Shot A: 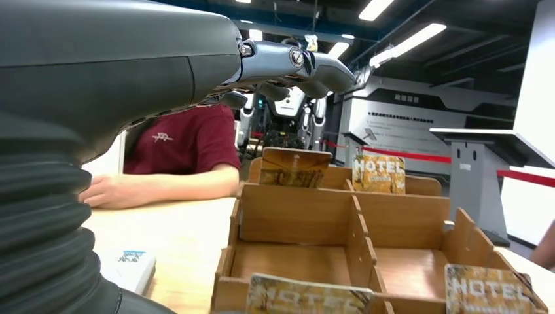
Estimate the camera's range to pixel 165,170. 83.2 centimeters.
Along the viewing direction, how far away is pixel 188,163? 83.1 centimeters.
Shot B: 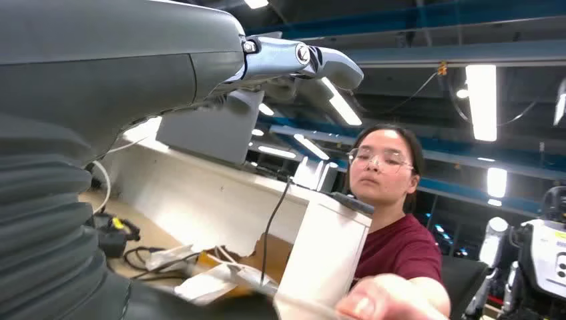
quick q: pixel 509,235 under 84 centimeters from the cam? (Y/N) N.
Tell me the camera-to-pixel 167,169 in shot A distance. 83.2 centimeters.
